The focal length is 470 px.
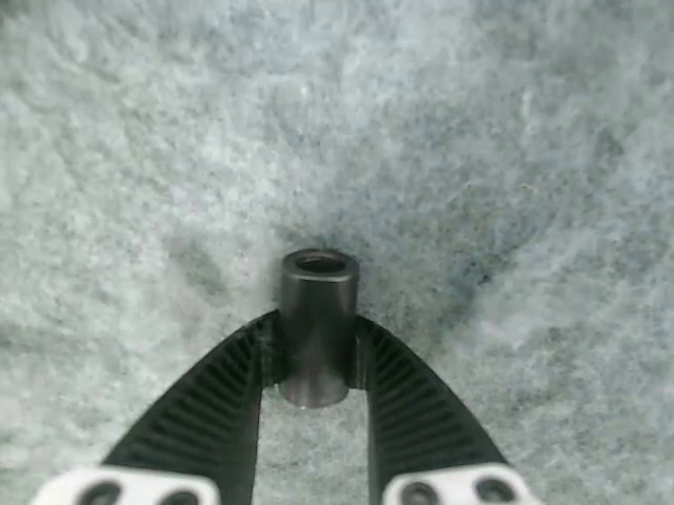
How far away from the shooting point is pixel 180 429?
86 mm

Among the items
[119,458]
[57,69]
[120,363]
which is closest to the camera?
[119,458]

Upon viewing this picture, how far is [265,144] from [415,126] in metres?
0.03

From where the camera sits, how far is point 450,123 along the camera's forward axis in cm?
10.5

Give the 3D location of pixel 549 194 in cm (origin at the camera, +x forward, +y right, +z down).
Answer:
(11.0, 4.7, -1.4)

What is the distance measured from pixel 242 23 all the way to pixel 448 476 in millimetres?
94

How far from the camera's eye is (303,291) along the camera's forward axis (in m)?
0.10

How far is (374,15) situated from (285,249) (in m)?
0.06

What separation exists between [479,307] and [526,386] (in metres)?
0.03

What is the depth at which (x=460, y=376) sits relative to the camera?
4.97 inches

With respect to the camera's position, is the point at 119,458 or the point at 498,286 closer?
the point at 119,458

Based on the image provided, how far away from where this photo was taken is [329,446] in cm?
13.4

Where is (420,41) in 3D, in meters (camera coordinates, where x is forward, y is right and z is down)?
(0.099, 0.015, -0.044)

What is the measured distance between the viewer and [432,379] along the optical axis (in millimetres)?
98

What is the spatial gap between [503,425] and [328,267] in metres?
0.07

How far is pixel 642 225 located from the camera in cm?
11.1

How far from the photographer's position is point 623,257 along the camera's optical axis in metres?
0.11

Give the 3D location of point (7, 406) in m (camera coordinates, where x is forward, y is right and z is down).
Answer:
(0.130, -0.093, 0.042)

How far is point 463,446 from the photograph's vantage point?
8.3 cm

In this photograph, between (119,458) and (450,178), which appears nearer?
(119,458)

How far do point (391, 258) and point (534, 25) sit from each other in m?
0.06

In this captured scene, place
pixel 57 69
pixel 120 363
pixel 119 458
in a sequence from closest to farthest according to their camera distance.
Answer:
pixel 119 458
pixel 57 69
pixel 120 363
